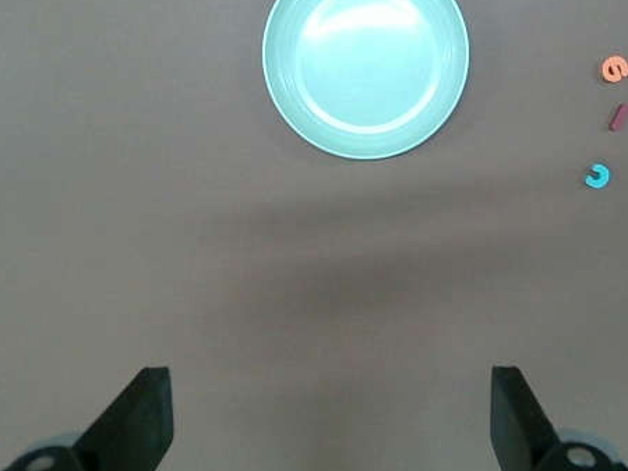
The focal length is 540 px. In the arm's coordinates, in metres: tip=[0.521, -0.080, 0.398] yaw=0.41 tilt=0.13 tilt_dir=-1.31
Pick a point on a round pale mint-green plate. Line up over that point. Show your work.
Round pale mint-green plate: at (364, 35)
Where the gripper would land: (364, 155)
Error right in the image ≈ 0.002 m
Error up in the image ≈ 0.117 m
Image right, in the arm's axes = (cos(yaw), sin(yaw)) = (cos(0.41), sin(0.41)) = (0.917, 0.399)
Image up, in the arm's axes = (-sin(yaw), cos(yaw)) = (-0.399, 0.917)
Move = error right × image right + error up × image up = 0.002 × (0.917, 0.399) + 0.117 × (-0.399, 0.917) = (-0.045, 0.108) m
Goal = tip + move = (0.521, -0.080) + (-0.045, 0.108) = (0.476, 0.028) m
Length of the move = √((-0.045)² + 0.108²) = 0.117 m
Lined up before the move (within 0.02 m)? 0.117 ≥ 0.02, so no
